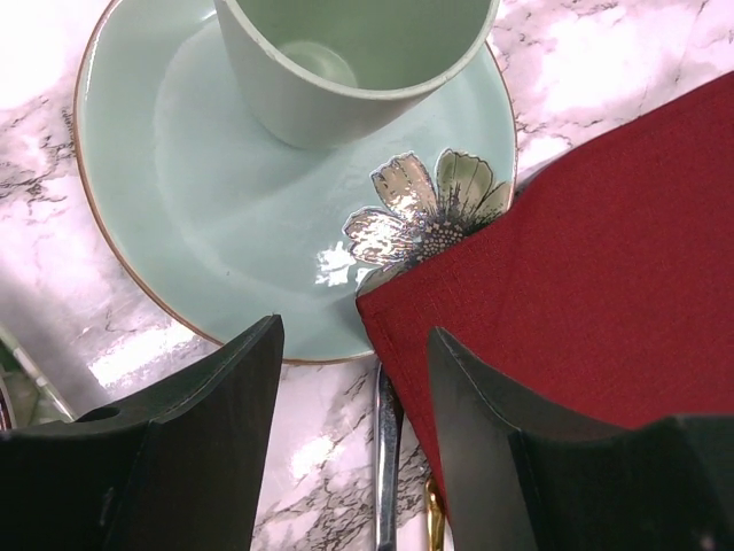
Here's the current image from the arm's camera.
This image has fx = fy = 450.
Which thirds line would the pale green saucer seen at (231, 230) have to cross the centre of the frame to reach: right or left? Right.
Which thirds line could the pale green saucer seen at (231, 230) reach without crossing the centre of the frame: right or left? Left.
